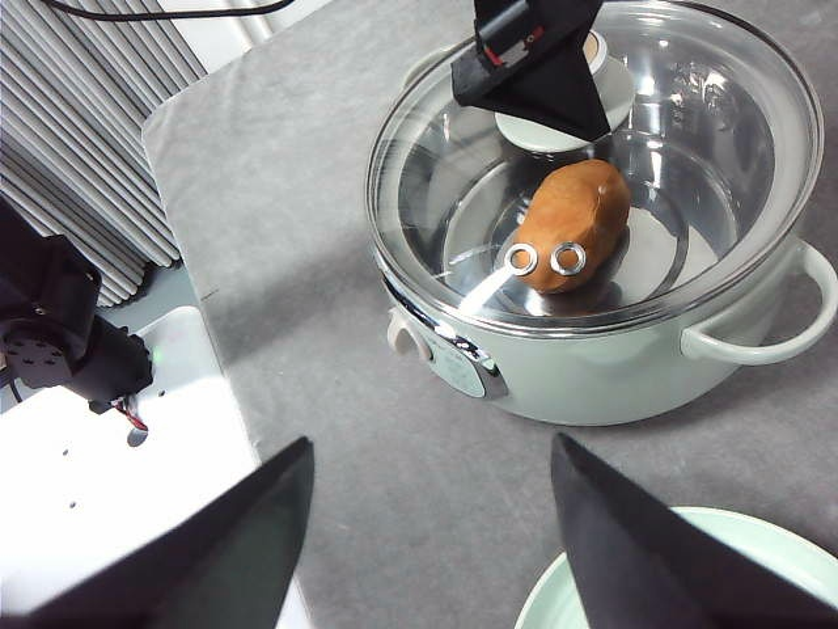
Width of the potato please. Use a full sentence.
The potato measures 2.3 in across.
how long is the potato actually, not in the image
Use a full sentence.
The true length of the potato, not its pixel size, is 3.5 in.
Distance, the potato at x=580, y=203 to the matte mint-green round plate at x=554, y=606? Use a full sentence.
The distance separating the potato at x=580, y=203 and the matte mint-green round plate at x=554, y=606 is roughly 8.9 in.
